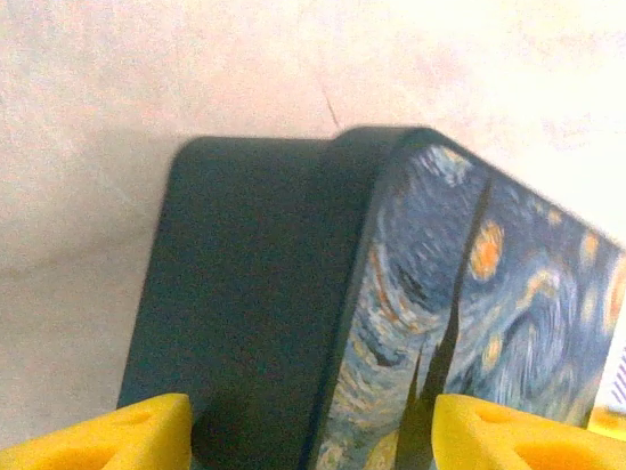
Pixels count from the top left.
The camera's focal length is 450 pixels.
Relative to the camera, is the spot at pixel (x=67, y=65) nearer than the spot at pixel (x=315, y=464)?
no
Relative to the camera, is the spot at pixel (x=313, y=333) nearer than the spot at pixel (x=497, y=231)?
yes
Relative to the camera, is the spot at pixel (x=216, y=122) nearer than the spot at pixel (x=330, y=119)?
yes
From the camera's point of view, is the spot at pixel (x=136, y=181) more than 0.19 meters away?
no
The spot at pixel (x=67, y=65) is how far from the spot at pixel (x=313, y=333)? I need it in m. Round it.
0.08
What is the Euclidean distance between the spot at pixel (x=497, y=231) and the spot at pixel (x=216, y=122)? I need it in m. Round it.
0.08
Quick check: how far is the spot at pixel (x=330, y=119) from the spot at pixel (x=315, y=464)? I need it in m. Round it.
0.12
